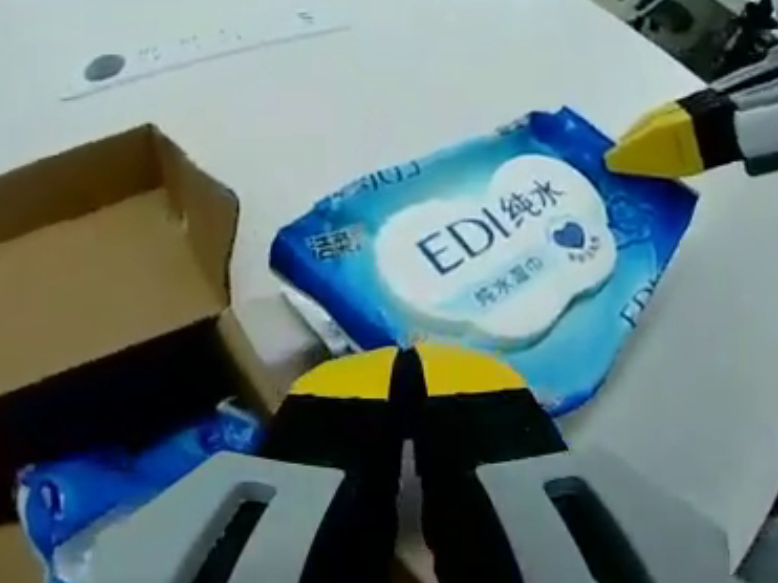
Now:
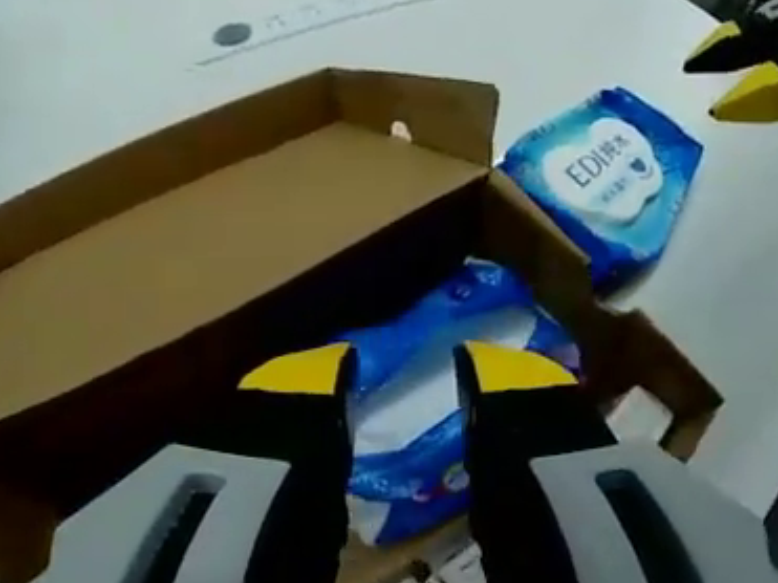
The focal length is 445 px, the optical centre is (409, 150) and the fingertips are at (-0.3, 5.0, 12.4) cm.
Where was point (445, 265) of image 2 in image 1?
[202, 404]
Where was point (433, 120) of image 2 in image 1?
[198, 222]
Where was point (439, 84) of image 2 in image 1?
[206, 183]
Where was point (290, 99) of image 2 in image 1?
[102, 159]
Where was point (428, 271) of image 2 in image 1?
[179, 405]
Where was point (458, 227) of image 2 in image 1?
[199, 368]
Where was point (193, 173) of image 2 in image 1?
[20, 227]
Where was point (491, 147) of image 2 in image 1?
[228, 278]
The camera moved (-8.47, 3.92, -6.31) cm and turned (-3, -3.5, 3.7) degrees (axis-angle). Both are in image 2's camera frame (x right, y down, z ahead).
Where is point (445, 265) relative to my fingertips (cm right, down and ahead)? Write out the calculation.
In image 1: (202, 404)
Lens distortion: too large to triangulate
Depth by eye ≈ 21.6 cm
Right of the camera = (x − centre x) × depth / focal length = (445 − 409) × 21.6 / 445 = 1.7 cm
Down from the camera = (y − centre y) × depth / focal length = (265 − 150) × 21.6 / 445 = 5.6 cm
Offset = (right, down, depth) − fingertips = (1.7, 5.6, 21.6) − (-0.3, 5.0, 12.4) = (2.0, 0.6, 9.2) cm
Would the fingertips close on that exact spot? no
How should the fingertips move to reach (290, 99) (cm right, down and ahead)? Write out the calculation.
In image 1: (102, 159)
Lens distortion: too large to triangulate
Depth by eye ≈ 29.4 cm
Right of the camera ≈ -8.1 cm
Down from the camera ≈ -3.4 cm
Offset = (right, down, depth) − fingertips = (-8.1, -3.4, 29.4) − (-0.3, 5.0, 12.4) = (-7.8, -8.4, 17.0) cm
Would the fingertips close on that exact spot? no
